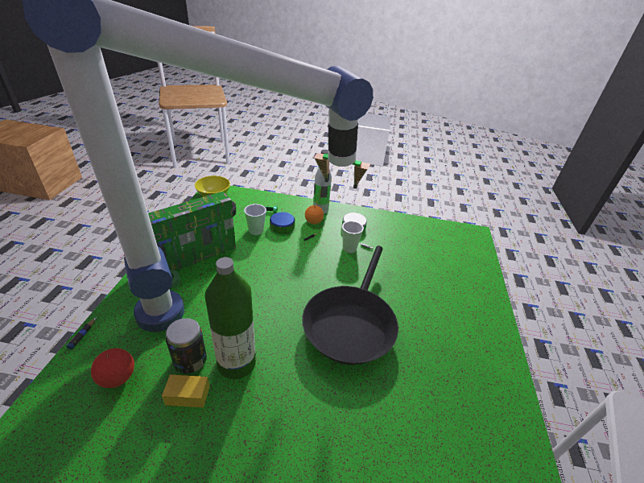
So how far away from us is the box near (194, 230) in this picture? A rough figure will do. 105 cm.
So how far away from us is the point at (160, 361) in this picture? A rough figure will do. 86 cm.
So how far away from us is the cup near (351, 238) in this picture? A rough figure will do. 116 cm.
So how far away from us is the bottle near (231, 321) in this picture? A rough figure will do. 72 cm.
